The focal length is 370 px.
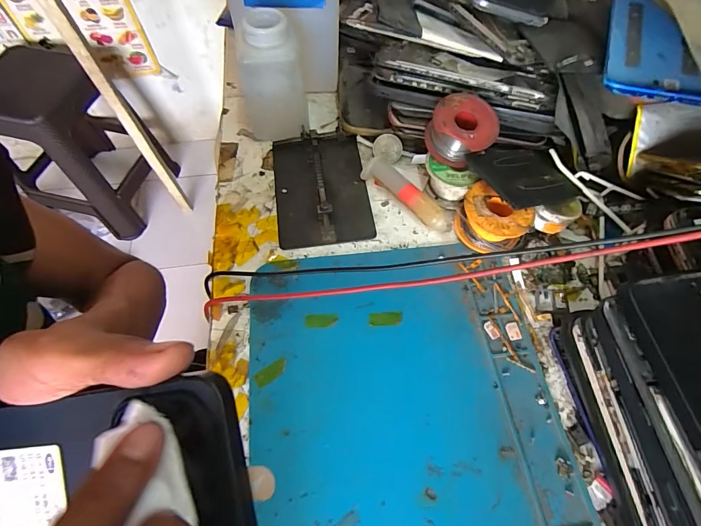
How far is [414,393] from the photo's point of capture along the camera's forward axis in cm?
24.6

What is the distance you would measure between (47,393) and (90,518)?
0.200ft

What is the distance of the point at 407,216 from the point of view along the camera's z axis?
315 millimetres

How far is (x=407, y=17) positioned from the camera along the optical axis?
11.65 inches

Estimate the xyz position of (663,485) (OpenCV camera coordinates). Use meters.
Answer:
(0.152, 0.108, 0.178)

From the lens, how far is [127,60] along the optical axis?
1.313 m

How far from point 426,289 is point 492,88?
0.570 feet

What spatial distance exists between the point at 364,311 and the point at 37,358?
0.186 meters

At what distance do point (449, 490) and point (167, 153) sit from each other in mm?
1734

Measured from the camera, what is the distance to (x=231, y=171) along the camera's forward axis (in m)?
0.334

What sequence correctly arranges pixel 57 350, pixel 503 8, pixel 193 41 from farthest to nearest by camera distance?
pixel 193 41 > pixel 503 8 > pixel 57 350

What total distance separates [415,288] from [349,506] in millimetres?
148

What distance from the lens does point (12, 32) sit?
1.177m

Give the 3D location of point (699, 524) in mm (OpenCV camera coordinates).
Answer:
(158, 118, 166)

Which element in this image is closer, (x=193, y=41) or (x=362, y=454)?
(x=362, y=454)

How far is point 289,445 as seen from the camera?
228mm

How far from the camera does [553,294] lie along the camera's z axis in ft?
0.924

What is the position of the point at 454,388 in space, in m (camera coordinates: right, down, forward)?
(0.070, 0.084, 0.248)

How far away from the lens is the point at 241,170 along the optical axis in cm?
33.5

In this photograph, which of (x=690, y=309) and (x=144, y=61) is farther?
(x=144, y=61)

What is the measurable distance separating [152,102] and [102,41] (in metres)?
0.256

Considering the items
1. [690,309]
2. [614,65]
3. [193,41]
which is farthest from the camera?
[193,41]

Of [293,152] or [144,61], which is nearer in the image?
[293,152]
